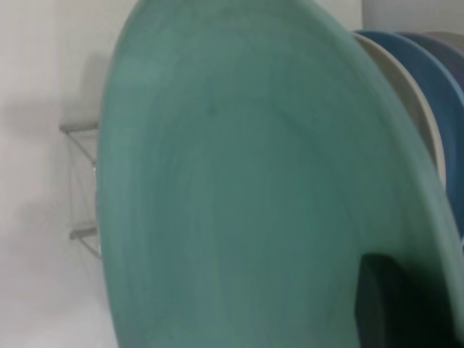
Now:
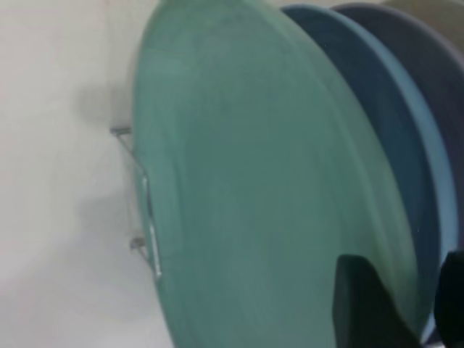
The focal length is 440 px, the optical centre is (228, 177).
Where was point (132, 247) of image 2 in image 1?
[72, 238]
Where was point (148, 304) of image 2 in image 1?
[85, 293]
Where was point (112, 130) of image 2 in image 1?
[62, 127]
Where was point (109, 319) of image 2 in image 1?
[46, 306]
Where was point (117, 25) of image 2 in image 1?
[72, 32]
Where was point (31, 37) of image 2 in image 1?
out of view
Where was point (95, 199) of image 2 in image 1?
[40, 190]
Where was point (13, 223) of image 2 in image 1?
out of view
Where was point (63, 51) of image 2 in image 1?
[19, 51]
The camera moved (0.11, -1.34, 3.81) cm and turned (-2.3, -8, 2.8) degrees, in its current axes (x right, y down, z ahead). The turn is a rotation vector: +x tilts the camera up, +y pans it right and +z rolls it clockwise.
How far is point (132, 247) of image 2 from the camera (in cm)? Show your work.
Match in image 1: (72, 238)
Lens distortion: small
With the camera's turn undone = (72, 238) rotated by (2.3, 8, -2.8) degrees = (141, 224)
Parallax in y = 224 - 247 = -23 px
Pixels from centre = 224 - 177 = 47 px
Depth = (focal length · move down - pixels from centre · move ahead) / parallax = (440 · (-1.34) - 47 · 3.81) / (-23) = (-589.6 - 179.07) / (-23) = -768.67 / (-23) = 33.4 cm
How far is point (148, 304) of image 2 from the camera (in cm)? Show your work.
Match in image 1: (85, 293)
Lens distortion: small
With the camera's turn undone = (85, 293) rotated by (2.3, 8, -2.8) degrees = (156, 276)
Parallax in y = 276 - 304 = -28 px
Pixels from centre = 276 - 177 = 99 px
Depth = (focal length · move down - pixels from centre · move ahead) / parallax = (440 · (-1.34) - 99 · 3.81) / (-28) = (-589.6 - 377.19) / (-28) = -966.79 / (-28) = 34.5 cm
